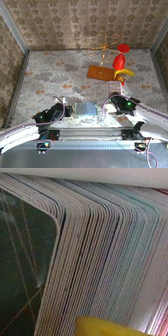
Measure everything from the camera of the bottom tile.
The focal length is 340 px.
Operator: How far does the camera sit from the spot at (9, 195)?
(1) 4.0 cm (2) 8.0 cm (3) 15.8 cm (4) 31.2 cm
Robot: (2) 8.0 cm
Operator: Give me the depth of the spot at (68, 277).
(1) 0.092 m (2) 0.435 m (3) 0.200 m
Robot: (1) 0.092 m
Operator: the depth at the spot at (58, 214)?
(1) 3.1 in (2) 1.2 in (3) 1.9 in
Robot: (1) 3.1 in
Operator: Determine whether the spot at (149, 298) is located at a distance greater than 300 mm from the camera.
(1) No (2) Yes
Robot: (1) No
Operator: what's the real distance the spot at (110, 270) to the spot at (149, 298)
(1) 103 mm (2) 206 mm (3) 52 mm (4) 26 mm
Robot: (4) 26 mm
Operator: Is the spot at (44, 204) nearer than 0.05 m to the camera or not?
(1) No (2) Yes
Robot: (1) No
